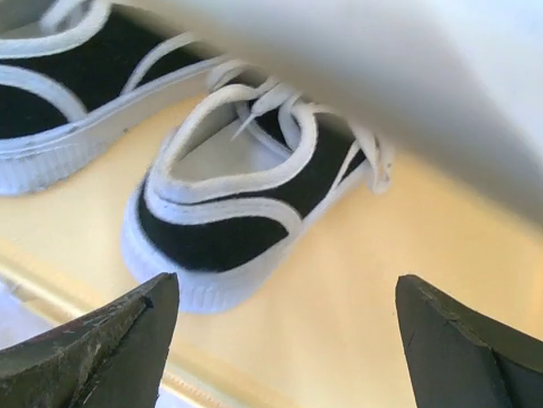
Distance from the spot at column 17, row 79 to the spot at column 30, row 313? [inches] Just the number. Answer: 9.0
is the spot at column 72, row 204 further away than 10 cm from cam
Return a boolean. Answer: True
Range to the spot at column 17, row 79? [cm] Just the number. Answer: 18.8
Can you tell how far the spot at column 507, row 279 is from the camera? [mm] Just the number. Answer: 256
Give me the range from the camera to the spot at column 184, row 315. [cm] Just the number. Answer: 21.5
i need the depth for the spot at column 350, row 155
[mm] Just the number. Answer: 217
